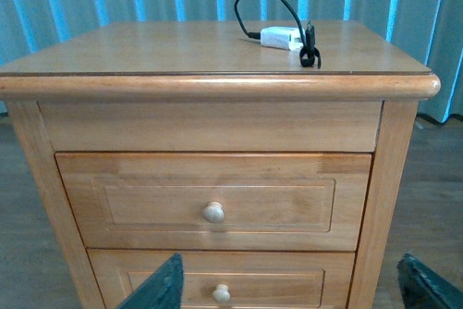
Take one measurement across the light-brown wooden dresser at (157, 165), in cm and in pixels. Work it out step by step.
Real size ≈ 45.7 cm
Edges: (23, 149), (397, 195)
Apparent size = √((397 - 23)² + (195 - 149)²) = 377 px
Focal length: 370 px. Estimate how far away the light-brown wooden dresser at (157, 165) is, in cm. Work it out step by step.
Distance from the camera = focal length · real size / apparent size = 370 · 45.7 / 377 = 44.9 cm
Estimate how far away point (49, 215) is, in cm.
48.4
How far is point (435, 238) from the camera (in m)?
0.92
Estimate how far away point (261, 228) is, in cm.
48.7
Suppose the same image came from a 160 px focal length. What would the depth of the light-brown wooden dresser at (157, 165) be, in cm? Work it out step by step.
Distance from the camera = focal length · real size / apparent size = 160 · 45.7 / 377 = 19.4 cm
